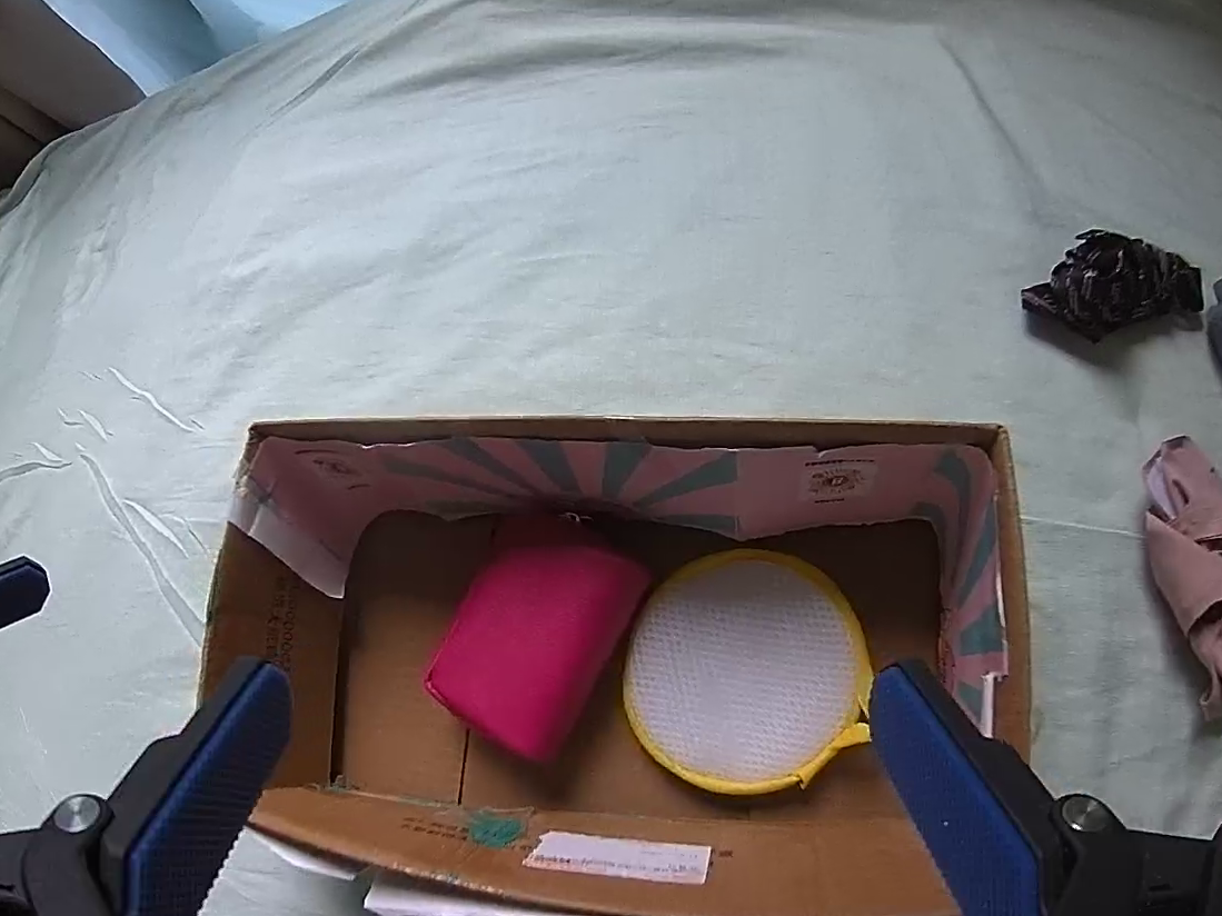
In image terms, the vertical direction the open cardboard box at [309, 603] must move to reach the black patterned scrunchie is up.
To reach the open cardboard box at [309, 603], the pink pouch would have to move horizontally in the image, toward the left.
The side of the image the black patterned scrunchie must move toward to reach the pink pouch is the left.
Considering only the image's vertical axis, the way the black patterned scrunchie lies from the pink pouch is up.
